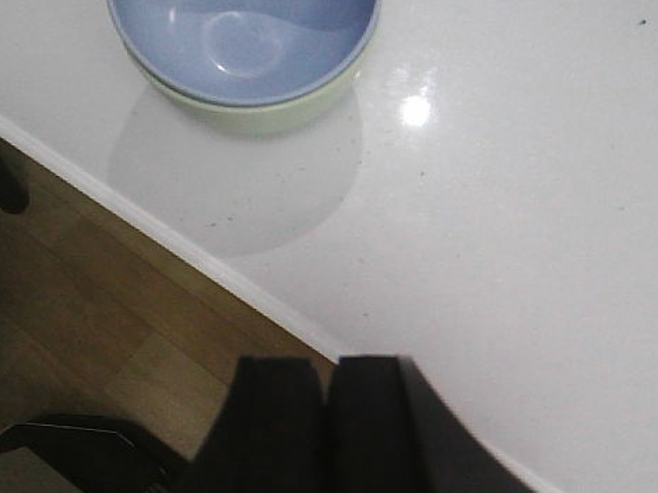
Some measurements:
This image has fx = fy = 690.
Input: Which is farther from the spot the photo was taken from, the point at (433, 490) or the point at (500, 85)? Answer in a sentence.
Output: That's the point at (500, 85).
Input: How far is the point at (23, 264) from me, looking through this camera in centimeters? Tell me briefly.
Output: Approximately 116.7 centimeters.
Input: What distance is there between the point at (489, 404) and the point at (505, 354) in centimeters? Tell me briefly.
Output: Around 2.6 centimeters.
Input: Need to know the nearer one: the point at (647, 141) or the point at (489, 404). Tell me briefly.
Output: The point at (489, 404), by the look of it.
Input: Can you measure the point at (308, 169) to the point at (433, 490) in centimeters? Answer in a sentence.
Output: That's roughly 30.6 centimeters.
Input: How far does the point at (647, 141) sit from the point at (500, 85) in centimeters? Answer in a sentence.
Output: I'd say 8.4 centimeters.
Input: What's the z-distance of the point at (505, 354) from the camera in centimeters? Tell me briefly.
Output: 33.7 centimeters, roughly.
